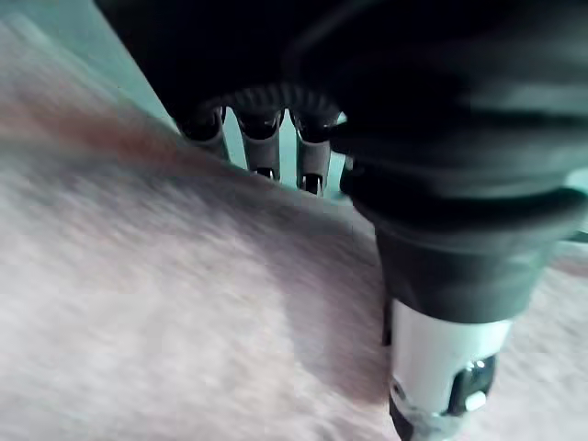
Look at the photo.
1. Let me check the distance from point column 399, row 300 to point column 66, row 27. Answer in inches. Round it.
Around 11 inches
2. What's the camera's distance to point column 55, row 405? Answer in inches. Round it.
Around 4 inches
3. Can you tell me whether point column 130, row 129 or point column 66, row 27 is closer to the camera?
Point column 130, row 129
4. Point column 399, row 300 — depth? Answer in inches. Round it.
Around 4 inches
5. What's the depth to point column 391, row 248? Answer in inches. Round it.
Around 3 inches
6. How long would a straight line from point column 391, row 248 to point column 55, row 405 be? Answer in inches. Round it.
Around 5 inches
